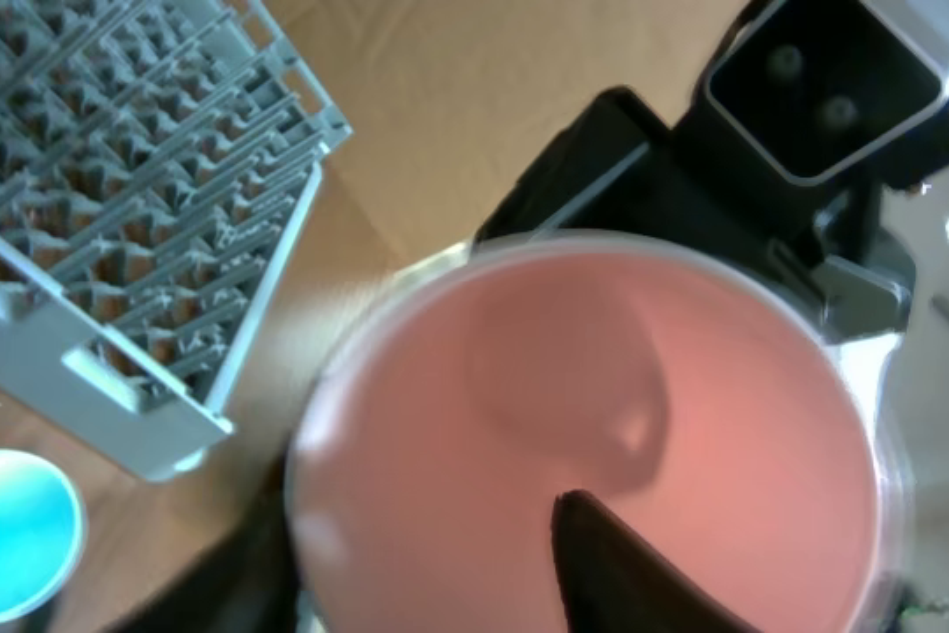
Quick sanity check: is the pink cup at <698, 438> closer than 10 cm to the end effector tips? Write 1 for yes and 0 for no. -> 1
